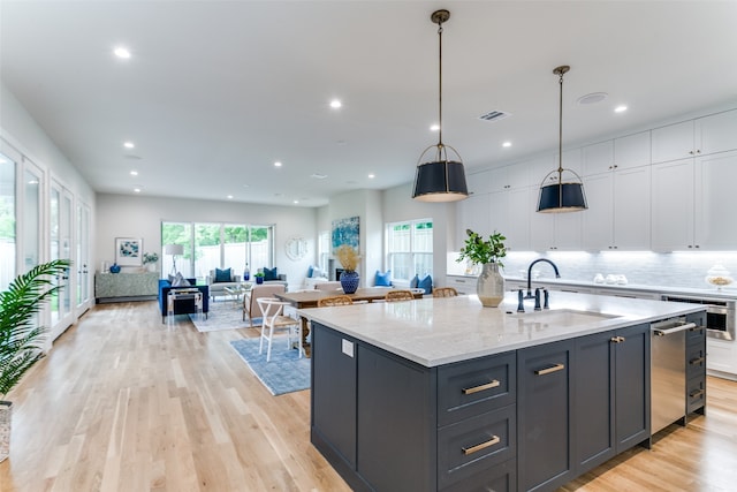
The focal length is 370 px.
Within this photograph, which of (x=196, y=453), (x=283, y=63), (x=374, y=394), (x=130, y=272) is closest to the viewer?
(x=374, y=394)

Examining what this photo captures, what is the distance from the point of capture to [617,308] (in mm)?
2775

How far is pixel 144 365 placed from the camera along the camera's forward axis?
431 cm

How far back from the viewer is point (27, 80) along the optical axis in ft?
10.9

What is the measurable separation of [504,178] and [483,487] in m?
5.38

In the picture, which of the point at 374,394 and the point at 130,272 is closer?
the point at 374,394

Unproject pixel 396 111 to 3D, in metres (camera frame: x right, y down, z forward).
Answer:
(0.31, -1.48, 4.04)

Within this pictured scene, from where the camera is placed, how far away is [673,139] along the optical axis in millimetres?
4258

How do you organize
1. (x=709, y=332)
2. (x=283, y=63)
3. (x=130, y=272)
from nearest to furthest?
(x=283, y=63) → (x=709, y=332) → (x=130, y=272)

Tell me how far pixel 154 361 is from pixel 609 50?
557 centimetres

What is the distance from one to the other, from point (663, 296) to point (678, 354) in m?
1.84

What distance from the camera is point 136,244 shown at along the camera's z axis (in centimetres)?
1010

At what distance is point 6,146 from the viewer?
3617mm

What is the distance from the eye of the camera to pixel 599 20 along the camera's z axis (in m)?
2.44

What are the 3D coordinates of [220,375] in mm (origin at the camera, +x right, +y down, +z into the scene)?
(-1618, 1410, 4023)

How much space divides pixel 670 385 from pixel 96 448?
13.2ft

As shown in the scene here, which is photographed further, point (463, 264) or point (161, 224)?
point (161, 224)

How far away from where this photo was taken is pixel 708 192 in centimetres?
398

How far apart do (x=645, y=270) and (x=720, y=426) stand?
7.98 feet

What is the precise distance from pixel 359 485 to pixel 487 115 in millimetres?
3789

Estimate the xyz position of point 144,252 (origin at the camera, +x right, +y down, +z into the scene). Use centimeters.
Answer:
(-620, 19, 1018)

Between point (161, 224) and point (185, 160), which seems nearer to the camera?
point (185, 160)

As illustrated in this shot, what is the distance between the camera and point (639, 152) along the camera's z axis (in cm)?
455
